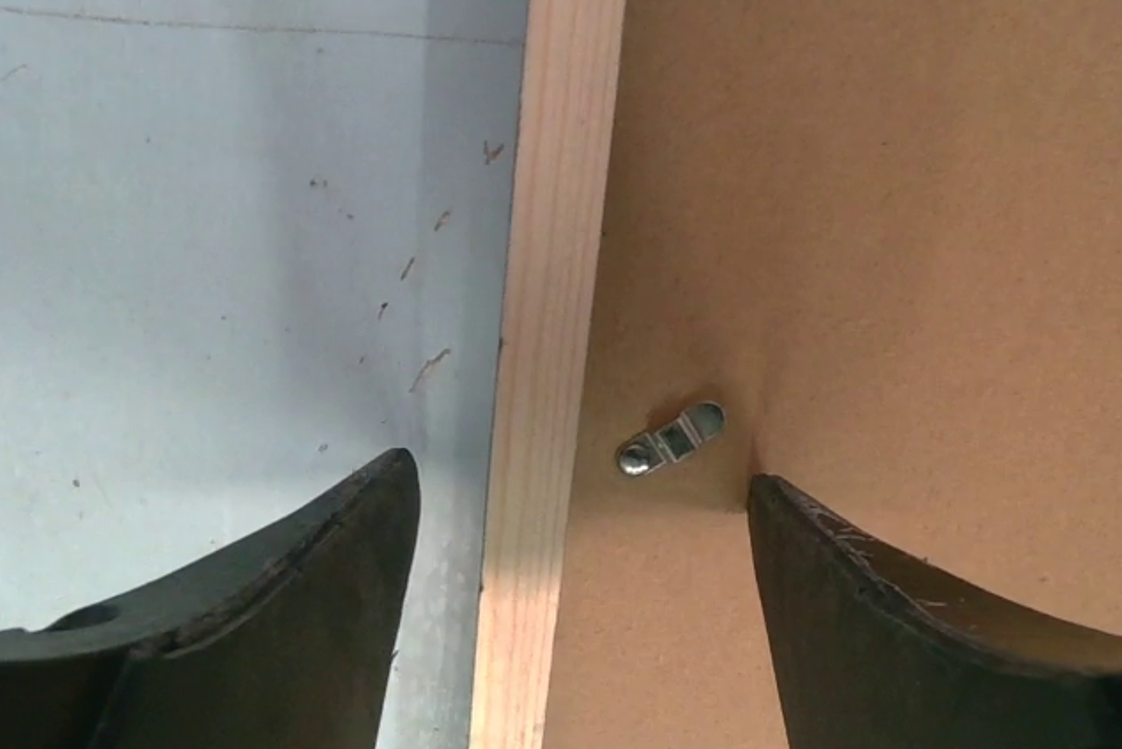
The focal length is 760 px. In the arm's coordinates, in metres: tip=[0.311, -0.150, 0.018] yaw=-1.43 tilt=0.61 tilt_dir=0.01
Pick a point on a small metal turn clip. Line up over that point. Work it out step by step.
Small metal turn clip: pixel (673, 440)
Going straight down, the gripper lands at: (578, 494)
Gap right in the image ≈ 0.020 m
Gap up in the image ≈ 0.009 m
Image right, in the arm's axes = (cos(yaw), sin(yaw)) = (cos(-1.43), sin(-1.43)) = (0.140, -0.990)
Image up, in the arm's axes = (-sin(yaw), cos(yaw)) = (0.990, 0.140)
Move = gap right × image right + gap up × image up = 0.020 × (0.140, -0.990) + 0.009 × (0.990, 0.140) = (0.012, -0.019) m
New position = tip + move = (0.311, -0.150) + (0.012, -0.019) = (0.323, -0.169) m
Distance to move = √(0.012² + (-0.019)²) = 0.022 m
Lined up to begin with (within 0.02 m)? 0.022 ≥ 0.02, so no
